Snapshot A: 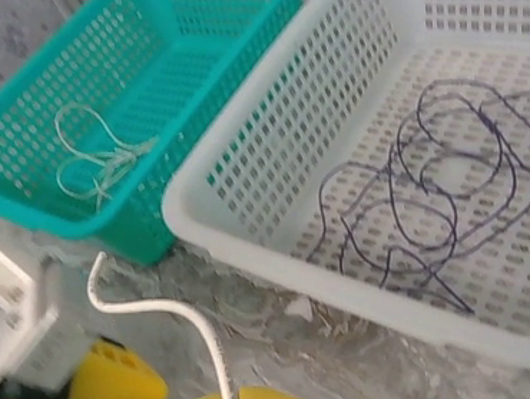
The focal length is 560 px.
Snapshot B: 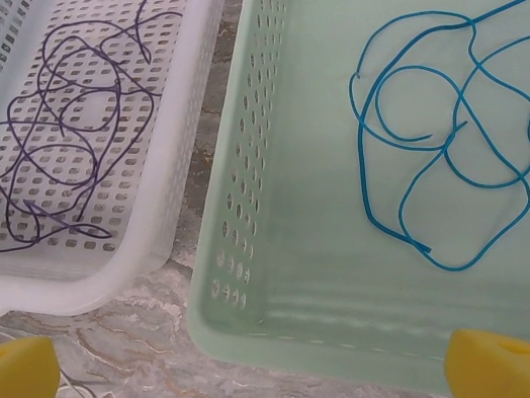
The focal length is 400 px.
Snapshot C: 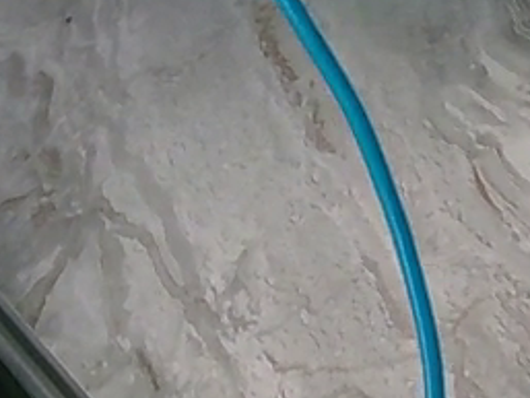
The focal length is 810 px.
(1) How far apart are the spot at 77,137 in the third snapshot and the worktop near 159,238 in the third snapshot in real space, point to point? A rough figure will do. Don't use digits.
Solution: Twelve centimetres.
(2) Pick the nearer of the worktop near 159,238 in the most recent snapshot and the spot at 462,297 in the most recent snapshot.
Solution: The spot at 462,297 in the most recent snapshot.
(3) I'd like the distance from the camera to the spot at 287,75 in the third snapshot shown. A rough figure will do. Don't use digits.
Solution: Forty-two centimetres.
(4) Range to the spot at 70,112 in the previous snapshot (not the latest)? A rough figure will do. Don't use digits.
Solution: Thirty-two centimetres.
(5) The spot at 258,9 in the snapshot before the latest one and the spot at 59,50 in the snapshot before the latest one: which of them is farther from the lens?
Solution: The spot at 59,50 in the snapshot before the latest one.
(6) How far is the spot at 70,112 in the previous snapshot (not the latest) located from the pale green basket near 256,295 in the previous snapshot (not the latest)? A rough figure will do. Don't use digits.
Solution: Twenty-two centimetres.
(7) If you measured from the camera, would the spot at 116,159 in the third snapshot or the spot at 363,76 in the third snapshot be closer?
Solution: The spot at 363,76 in the third snapshot.
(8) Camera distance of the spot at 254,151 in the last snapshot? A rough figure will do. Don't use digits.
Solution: Forty-one centimetres.
